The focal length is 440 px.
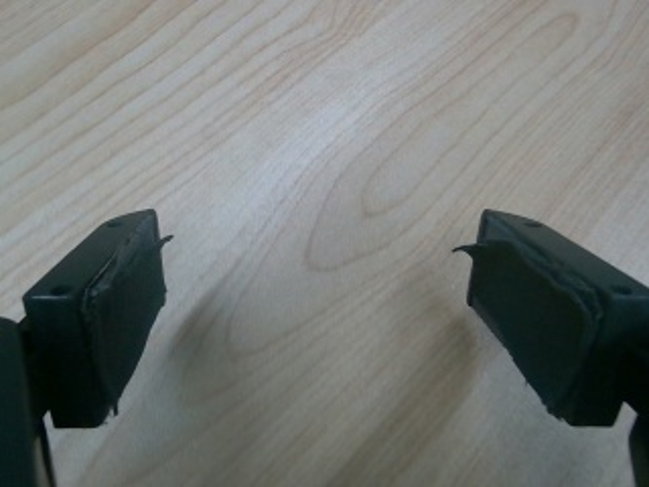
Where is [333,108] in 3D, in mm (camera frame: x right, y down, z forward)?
(2, -42, 139)

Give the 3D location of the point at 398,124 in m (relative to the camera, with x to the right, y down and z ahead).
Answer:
(0.022, -0.037, 0.138)

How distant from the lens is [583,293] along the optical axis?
72 mm

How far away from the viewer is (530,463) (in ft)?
0.344

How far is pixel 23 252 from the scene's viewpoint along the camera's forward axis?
0.385ft

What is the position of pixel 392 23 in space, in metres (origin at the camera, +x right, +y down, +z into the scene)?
(0.023, -0.076, 0.155)

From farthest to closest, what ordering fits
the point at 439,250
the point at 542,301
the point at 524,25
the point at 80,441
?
the point at 524,25
the point at 439,250
the point at 80,441
the point at 542,301

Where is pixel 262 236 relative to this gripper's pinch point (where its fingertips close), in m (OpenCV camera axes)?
(-0.017, -0.004, 0.010)

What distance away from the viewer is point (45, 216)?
12.2 cm

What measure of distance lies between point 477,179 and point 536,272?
56mm

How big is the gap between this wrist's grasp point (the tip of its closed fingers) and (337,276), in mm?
10

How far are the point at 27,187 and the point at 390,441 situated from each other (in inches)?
4.90

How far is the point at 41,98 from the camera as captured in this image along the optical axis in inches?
5.44

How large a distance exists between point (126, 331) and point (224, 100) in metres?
0.088

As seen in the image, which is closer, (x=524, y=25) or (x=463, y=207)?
(x=463, y=207)

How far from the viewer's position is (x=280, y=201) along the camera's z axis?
0.414 ft

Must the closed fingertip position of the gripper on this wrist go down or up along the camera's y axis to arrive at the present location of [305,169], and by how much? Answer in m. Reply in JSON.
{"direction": "up", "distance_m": 0.024}

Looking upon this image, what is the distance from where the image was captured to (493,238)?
3.75 inches

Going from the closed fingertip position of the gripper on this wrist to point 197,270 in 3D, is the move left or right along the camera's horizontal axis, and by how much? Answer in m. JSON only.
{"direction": "left", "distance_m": 0.034}

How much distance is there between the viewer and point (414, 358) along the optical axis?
0.112 metres

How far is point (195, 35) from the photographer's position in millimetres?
150

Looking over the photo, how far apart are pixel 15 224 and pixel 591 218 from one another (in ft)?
0.539

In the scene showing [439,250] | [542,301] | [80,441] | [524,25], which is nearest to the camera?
[542,301]

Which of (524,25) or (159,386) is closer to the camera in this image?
(159,386)

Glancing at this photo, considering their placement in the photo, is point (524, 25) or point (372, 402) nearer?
point (372, 402)

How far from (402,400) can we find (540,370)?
3.6 centimetres

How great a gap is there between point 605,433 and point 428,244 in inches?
2.34
